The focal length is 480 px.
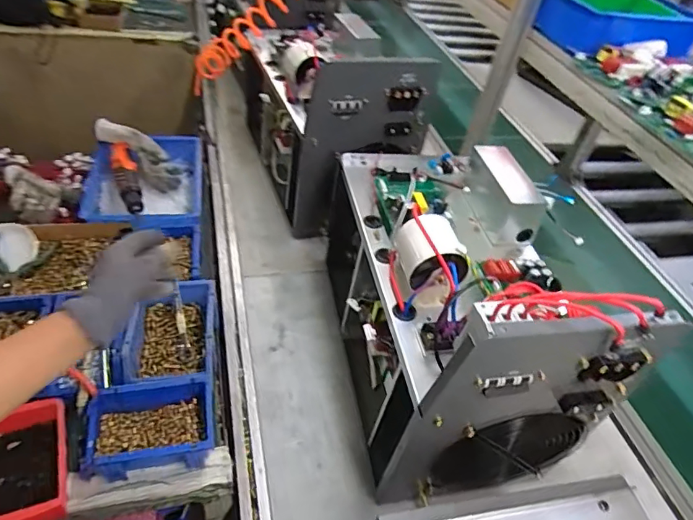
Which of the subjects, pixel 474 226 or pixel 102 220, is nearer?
pixel 474 226

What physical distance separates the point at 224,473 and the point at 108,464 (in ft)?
0.477

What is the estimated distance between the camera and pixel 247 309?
0.883 metres

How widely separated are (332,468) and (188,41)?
4.902 feet

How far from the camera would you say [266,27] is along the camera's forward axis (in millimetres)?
1163

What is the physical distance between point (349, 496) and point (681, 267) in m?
0.995

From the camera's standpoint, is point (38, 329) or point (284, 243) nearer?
point (38, 329)

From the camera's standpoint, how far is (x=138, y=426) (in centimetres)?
65.2

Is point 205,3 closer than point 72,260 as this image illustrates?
No

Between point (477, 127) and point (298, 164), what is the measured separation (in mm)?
537

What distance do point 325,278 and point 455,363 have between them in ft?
1.781

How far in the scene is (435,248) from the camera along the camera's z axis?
0.578m

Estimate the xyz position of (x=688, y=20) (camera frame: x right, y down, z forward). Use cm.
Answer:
(67.4, -47.2, 95.0)

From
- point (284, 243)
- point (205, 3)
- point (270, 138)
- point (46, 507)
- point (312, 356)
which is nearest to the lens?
point (46, 507)

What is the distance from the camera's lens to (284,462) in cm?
70.7

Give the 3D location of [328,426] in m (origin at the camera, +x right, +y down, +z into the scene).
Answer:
(-0.027, 0.258, 0.746)

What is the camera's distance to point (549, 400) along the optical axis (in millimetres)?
527

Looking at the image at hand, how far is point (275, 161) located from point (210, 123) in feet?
1.062

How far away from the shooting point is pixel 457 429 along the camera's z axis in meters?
0.550

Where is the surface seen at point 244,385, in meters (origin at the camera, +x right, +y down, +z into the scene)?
(-0.166, 0.204, 0.780)

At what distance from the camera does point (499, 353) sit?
0.437 metres

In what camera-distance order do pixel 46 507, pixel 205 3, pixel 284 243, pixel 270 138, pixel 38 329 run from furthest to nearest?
1. pixel 205 3
2. pixel 270 138
3. pixel 284 243
4. pixel 46 507
5. pixel 38 329

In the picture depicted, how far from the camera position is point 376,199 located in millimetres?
766
